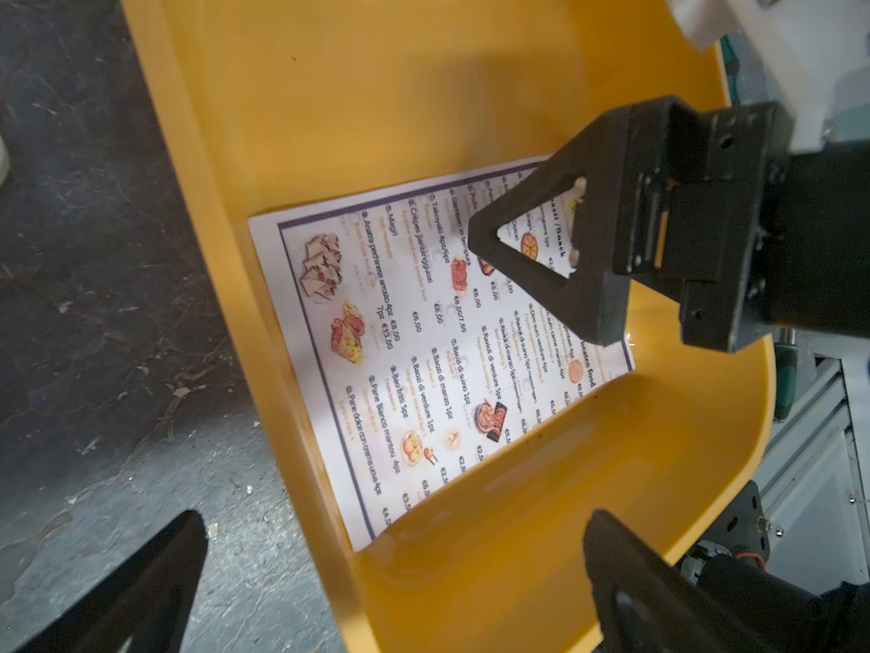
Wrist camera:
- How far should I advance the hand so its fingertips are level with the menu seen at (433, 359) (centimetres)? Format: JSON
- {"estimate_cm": 9.9}
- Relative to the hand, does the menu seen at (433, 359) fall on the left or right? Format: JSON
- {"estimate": "right"}
